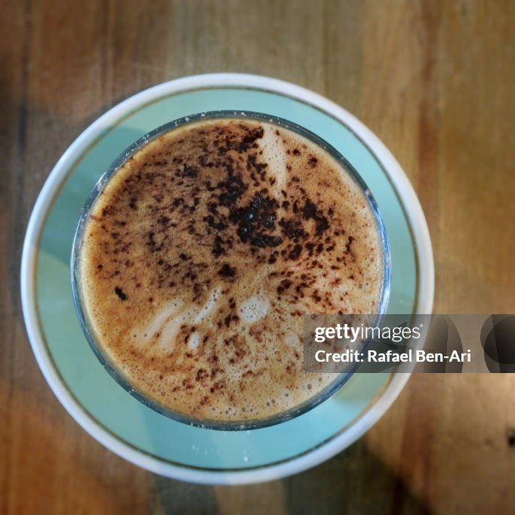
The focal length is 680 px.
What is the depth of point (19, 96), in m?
0.25
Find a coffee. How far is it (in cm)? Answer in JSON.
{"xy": [226, 264], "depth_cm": 21.4}
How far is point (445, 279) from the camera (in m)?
0.25
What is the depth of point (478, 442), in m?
0.25
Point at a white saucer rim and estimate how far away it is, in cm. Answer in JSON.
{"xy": [45, 210], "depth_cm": 22.9}
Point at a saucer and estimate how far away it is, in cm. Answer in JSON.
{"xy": [123, 408], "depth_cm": 23.0}
